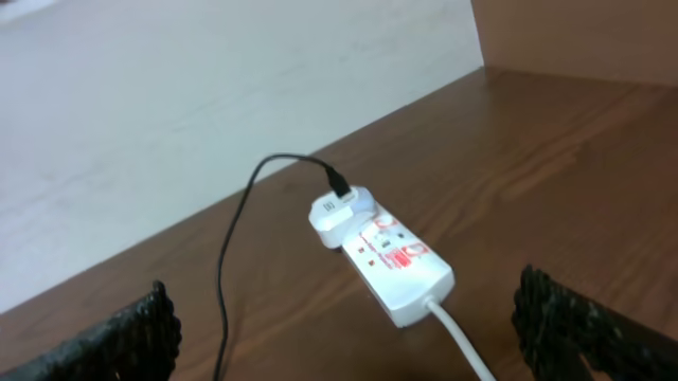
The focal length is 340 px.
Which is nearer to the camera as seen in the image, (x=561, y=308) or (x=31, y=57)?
(x=561, y=308)

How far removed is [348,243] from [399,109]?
400 mm

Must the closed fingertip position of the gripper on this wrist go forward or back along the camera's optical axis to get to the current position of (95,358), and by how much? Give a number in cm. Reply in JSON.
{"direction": "back", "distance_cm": 2.9}

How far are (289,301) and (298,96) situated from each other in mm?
372

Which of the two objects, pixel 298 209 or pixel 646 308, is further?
pixel 298 209

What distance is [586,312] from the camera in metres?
0.068

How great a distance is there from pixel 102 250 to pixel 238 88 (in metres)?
0.361

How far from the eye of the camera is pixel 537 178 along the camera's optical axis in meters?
0.367

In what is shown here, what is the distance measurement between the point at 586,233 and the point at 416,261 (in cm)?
14.6

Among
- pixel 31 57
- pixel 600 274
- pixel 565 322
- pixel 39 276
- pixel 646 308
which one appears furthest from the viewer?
pixel 39 276

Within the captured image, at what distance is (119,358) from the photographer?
0.071 m

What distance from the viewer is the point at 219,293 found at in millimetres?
387

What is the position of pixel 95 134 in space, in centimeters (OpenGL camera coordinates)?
(-36.3, 8.2, -51.6)

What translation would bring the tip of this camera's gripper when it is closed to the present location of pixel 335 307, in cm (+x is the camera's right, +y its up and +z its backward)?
(0.0, -7.6, -22.7)

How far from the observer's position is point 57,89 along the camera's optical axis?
0.480 meters

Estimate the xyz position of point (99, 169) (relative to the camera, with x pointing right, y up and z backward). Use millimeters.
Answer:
(-371, 30, -535)

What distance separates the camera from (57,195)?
20.78 inches

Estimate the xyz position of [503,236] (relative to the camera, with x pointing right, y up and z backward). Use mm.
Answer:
(157, -44, -320)

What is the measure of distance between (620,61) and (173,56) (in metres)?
0.632

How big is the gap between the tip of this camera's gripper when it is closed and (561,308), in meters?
0.054

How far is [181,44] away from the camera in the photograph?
0.511 meters

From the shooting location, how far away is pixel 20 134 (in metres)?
0.484

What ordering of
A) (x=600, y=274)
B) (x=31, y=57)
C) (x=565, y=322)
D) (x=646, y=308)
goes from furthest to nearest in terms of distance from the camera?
1. (x=31, y=57)
2. (x=600, y=274)
3. (x=646, y=308)
4. (x=565, y=322)

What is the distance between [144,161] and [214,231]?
16.5 cm

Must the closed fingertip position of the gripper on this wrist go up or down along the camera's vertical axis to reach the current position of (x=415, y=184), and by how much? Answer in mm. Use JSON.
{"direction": "up", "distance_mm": 40}

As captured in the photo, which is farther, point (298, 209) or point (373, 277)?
point (298, 209)

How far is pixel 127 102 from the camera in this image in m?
0.514
